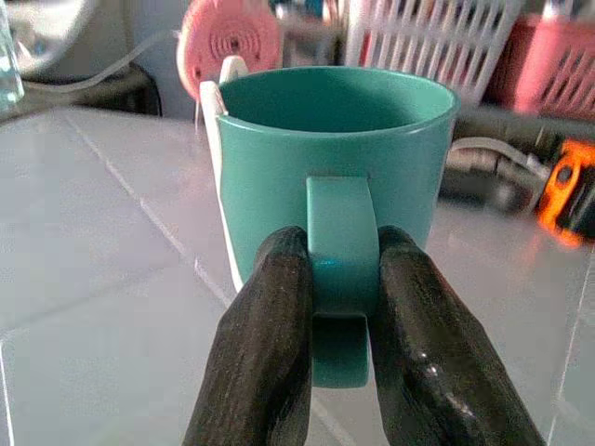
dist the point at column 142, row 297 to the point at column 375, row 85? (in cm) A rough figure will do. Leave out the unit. 18
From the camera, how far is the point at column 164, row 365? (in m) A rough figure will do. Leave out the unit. 0.18
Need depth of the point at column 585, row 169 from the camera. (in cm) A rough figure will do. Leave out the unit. 38
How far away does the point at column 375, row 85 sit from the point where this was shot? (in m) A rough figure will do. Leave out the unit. 0.16
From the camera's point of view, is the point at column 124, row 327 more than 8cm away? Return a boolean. True
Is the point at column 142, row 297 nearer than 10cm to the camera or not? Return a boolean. False
